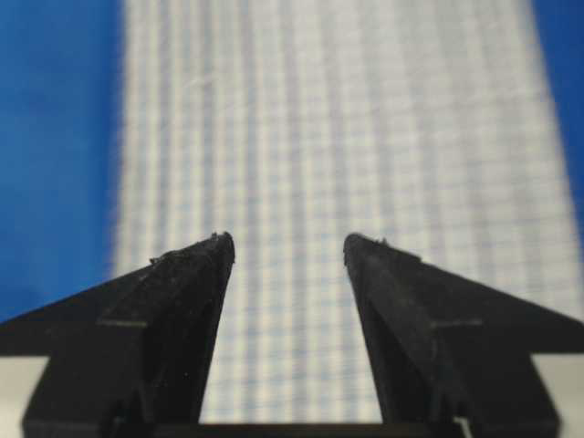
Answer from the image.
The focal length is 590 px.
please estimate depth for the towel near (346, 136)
roughly 37.5 cm
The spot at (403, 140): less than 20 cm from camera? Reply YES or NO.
NO
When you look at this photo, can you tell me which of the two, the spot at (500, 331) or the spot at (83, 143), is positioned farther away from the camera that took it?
the spot at (83, 143)
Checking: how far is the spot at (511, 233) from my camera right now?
roughly 35.5 cm
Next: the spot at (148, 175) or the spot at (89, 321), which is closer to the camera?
the spot at (89, 321)
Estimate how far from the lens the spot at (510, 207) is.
roughly 35.9 cm
